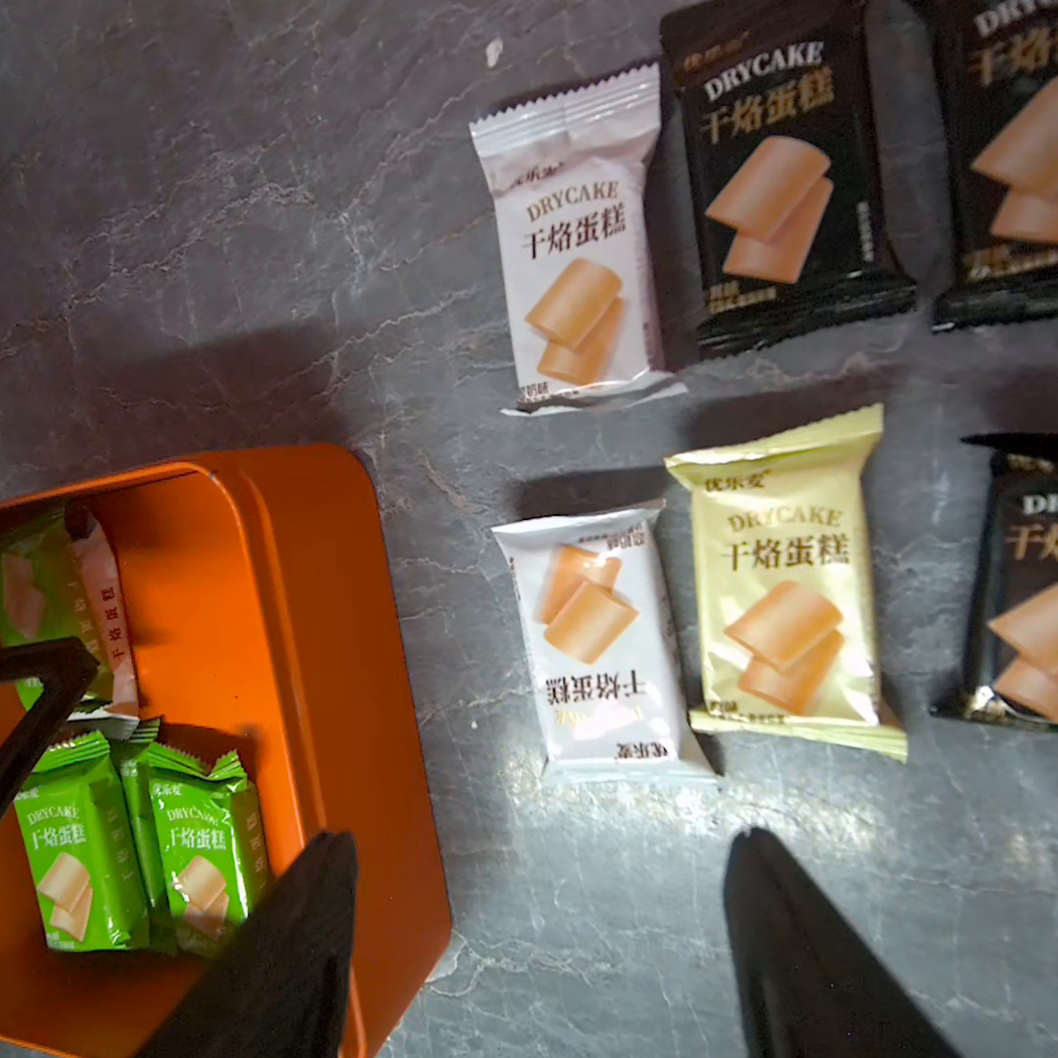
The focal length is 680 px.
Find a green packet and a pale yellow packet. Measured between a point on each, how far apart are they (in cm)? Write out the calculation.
Green packet: at (84, 861), depth ≈ 27.2 cm
Pale yellow packet: at (782, 554), depth ≈ 17.9 cm
Offset in the image plane ≈ 27.5 cm
Depth offset = 27.2 − 17.9 = 9.3 cm
Total distance = √(offset in the image plane² + depth offset²) = √(27.5² + 9.3²) = 29.0 cm
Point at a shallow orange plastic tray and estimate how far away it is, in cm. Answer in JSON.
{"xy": [245, 537], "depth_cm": 19.0}
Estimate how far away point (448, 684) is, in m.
0.240
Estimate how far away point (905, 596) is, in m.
0.183
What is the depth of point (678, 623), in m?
0.206
